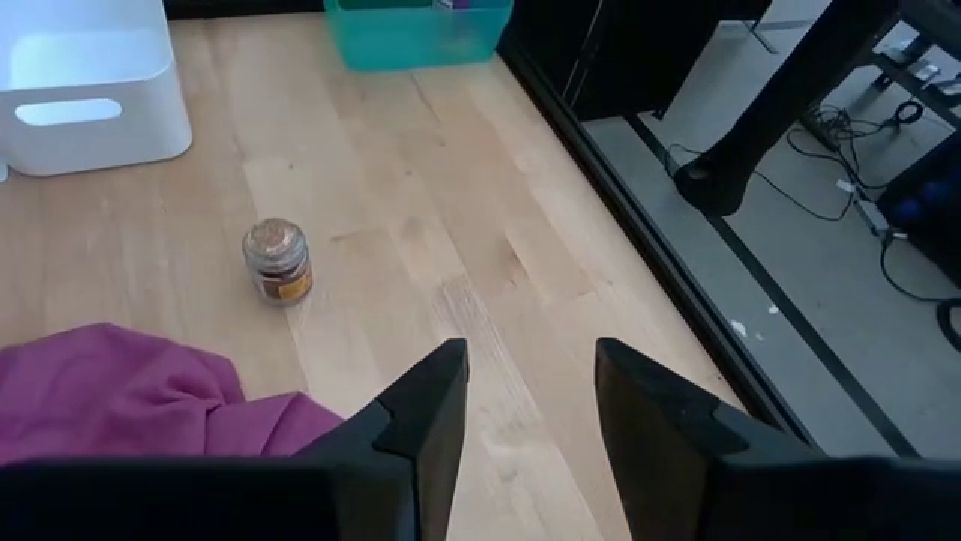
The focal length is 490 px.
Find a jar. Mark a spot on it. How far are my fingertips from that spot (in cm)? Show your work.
Where the fingertips would meet: pixel (532, 356), depth ≈ 10.9 cm
Jar: pixel (275, 241), depth ≈ 30.8 cm
Ahead = object depth - fingertip depth = 30.8 - 10.9 = 19.9 cm
Right of the fingertips ≈ -14.4 cm
Down from the fingertips ≈ -3.9 cm
Distance = sqrt(ahead^2 + right^2 + down^2) = sqrt(19.9^2 + (-14.4)^2 + (-3.9)^2) = 24.9 cm
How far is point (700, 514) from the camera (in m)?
0.06
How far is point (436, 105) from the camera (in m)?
0.50
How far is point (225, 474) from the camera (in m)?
0.04
